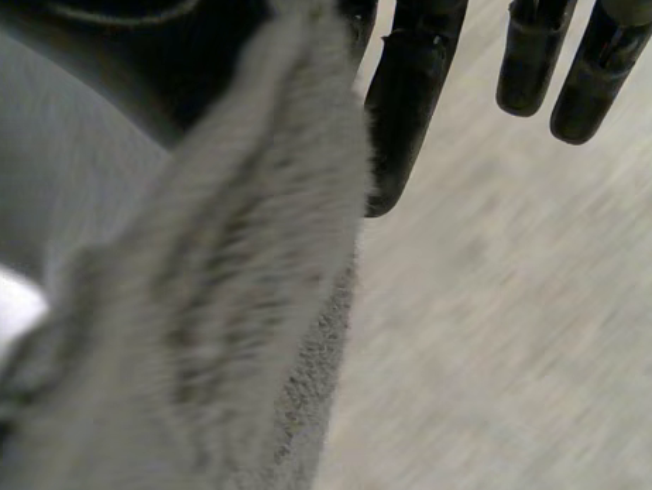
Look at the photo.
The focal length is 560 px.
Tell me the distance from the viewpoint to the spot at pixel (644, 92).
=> 542 millimeters
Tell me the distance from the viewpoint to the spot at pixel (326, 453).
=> 568 millimeters
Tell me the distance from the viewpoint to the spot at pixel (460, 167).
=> 592 millimeters
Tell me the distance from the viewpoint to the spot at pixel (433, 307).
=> 566 millimeters
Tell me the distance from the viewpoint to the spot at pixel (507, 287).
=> 546 millimeters
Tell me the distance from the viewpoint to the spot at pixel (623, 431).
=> 480 millimeters
